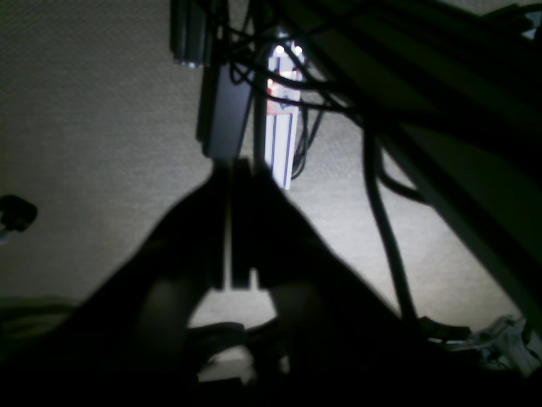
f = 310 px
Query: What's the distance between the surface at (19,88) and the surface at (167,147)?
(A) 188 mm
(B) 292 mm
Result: B
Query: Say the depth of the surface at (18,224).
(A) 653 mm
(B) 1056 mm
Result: A
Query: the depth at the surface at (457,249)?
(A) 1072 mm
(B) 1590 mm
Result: A
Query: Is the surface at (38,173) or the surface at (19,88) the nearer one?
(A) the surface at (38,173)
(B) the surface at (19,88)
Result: B
